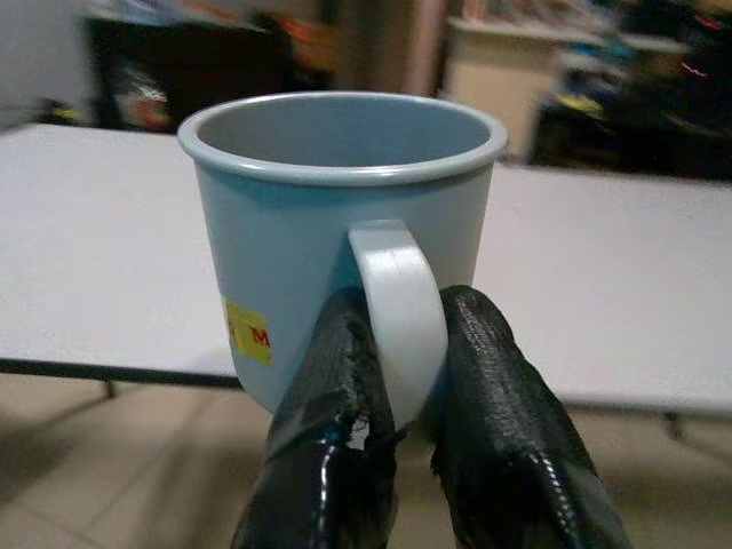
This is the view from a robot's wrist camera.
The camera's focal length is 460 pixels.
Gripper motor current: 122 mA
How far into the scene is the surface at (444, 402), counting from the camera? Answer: 70 mm
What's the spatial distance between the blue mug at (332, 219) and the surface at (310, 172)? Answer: 10 mm
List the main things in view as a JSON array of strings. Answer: ["mug", "sticker", "gripper fingers", "table", "tiled floor"]
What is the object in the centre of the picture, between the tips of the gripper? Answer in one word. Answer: Mug
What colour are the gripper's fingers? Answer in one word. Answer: Black
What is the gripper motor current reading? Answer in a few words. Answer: 122 mA
